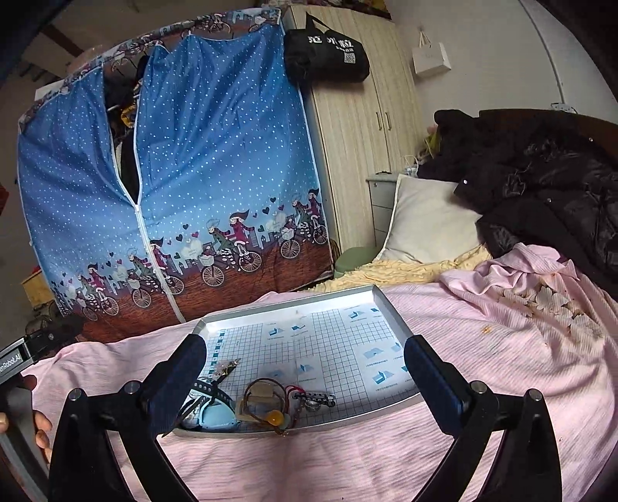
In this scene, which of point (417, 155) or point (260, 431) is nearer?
point (260, 431)

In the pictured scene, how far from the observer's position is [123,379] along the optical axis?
0.325 m

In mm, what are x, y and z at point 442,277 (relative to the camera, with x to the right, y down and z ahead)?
(297, 18, 455)

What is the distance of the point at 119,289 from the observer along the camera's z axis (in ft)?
2.724

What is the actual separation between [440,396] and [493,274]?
1.553 feet

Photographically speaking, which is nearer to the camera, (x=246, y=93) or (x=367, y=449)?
(x=367, y=449)

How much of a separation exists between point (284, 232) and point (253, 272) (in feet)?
0.722

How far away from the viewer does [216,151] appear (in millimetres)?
789

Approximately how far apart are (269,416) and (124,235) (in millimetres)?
947

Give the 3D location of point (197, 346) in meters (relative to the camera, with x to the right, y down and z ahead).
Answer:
(-0.048, 0.034, 0.095)

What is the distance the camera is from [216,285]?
3.197 feet

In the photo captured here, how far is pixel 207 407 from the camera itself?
258 mm

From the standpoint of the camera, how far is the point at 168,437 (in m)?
0.230

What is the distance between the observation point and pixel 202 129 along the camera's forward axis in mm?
766

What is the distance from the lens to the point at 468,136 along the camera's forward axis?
0.657m

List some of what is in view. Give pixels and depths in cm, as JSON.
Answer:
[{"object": "short silver bar", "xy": [315, 400], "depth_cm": 27.0}, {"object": "blue watch", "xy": [214, 417], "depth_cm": 24.5}]

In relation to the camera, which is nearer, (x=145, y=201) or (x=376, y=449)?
(x=376, y=449)

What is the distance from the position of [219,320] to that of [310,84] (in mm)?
1047
